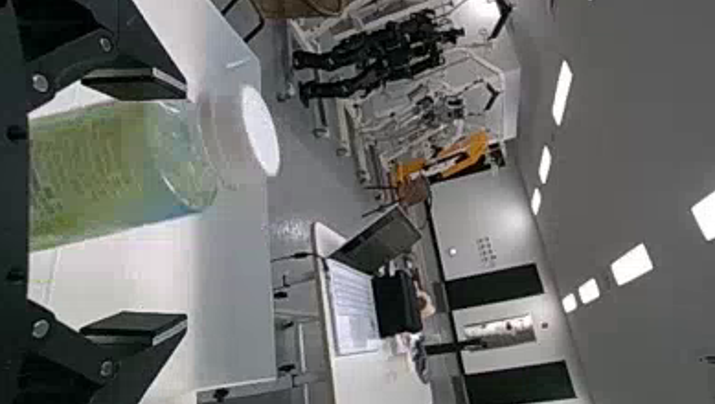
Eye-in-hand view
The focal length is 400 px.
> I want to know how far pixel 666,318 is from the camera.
3.55m.
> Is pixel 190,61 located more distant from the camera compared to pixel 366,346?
No.
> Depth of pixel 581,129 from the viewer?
4.50m.
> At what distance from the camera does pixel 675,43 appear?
2.70m.
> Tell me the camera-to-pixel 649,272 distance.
3.66m.
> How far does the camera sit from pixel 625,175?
3.75m.
